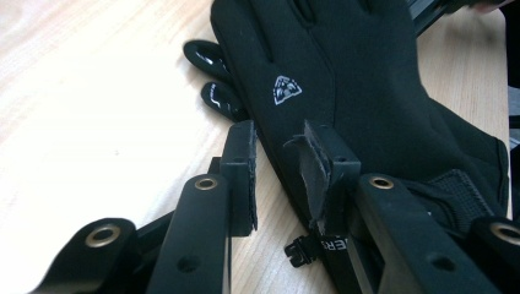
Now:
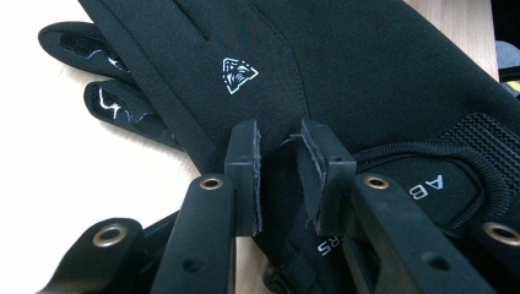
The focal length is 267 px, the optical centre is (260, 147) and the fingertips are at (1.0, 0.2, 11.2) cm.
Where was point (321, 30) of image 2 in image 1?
[364, 67]
